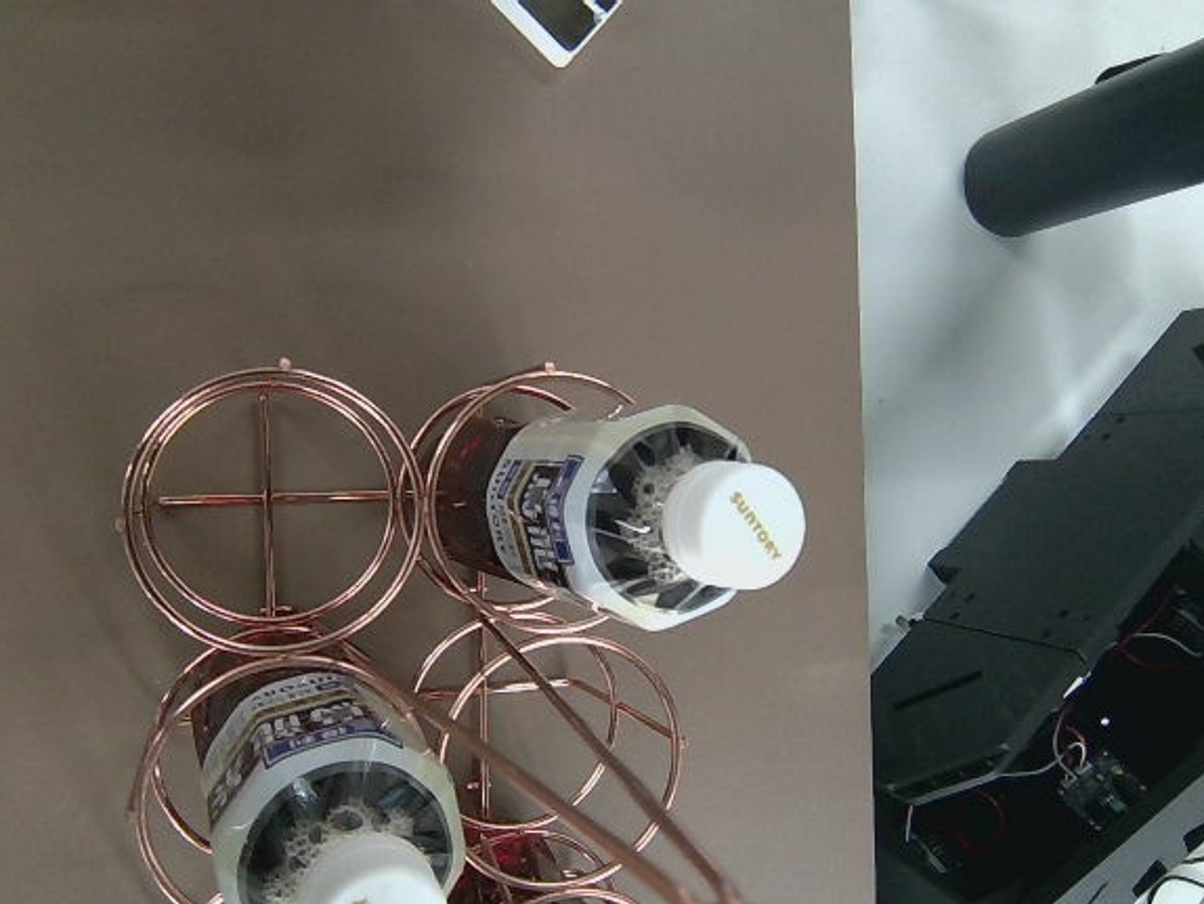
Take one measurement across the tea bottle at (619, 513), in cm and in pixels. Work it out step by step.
Actual size ≈ 5.6 cm
Edge pixels: (589, 602), (656, 407)
Size in the image = √((656 − 589)² + (602 − 407)²) = 206 px
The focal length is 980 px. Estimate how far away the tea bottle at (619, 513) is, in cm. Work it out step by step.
Depth = focal length × actual size ÷ size in the image = 980 × 5.6 ÷ 206 = 26.6 cm
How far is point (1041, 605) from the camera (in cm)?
53.0
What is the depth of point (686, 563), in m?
0.23
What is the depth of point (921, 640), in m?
0.58
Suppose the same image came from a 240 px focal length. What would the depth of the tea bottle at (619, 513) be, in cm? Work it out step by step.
Depth = focal length × actual size ÷ size in the image = 240 × 5.6 ÷ 206 = 6.5 cm
